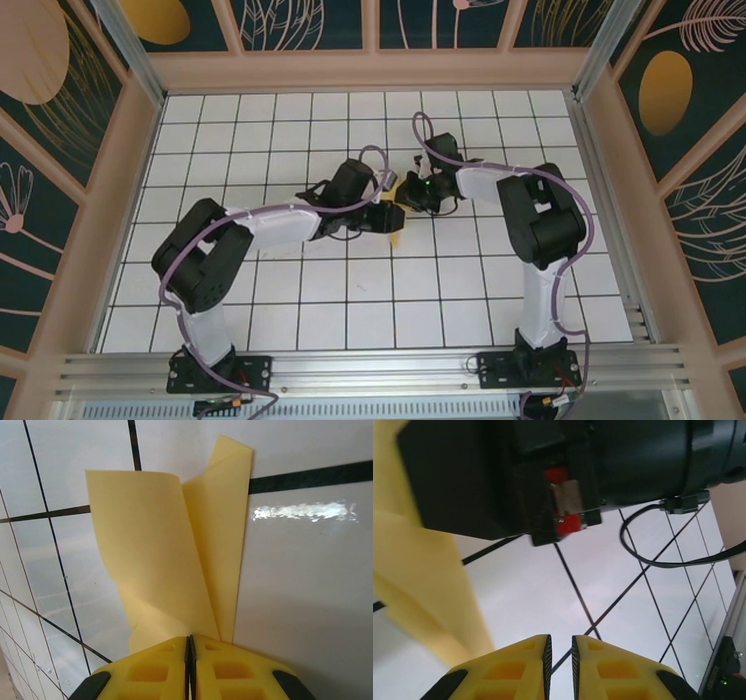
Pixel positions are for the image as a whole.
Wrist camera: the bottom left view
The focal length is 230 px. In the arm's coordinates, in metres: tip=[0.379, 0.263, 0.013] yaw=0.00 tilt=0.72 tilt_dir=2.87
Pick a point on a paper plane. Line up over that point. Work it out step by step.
Paper plane: at (168, 553)
Spot straight below the gripper: (193, 645)
Error right in the image ≈ -0.002 m
Error up in the image ≈ 0.040 m
Image right, in the arm's axes = (cos(yaw), sin(yaw)) = (cos(0.00), sin(0.00)) = (1.000, 0.000)
Image up, in the arm's axes = (-sin(yaw), cos(yaw)) = (0.000, 1.000)
Move = error right × image right + error up × image up = -0.002 × (1.000, 0.000) + 0.040 × (0.000, 1.000) = (-0.002, 0.040) m
Goal = tip + move = (0.379, 0.263) + (-0.002, 0.040) = (0.377, 0.303) m
Distance to move = √((-0.002)² + 0.040²) = 0.040 m
Already lined up (within 0.02 m)? 0.040 ≥ 0.02, so no
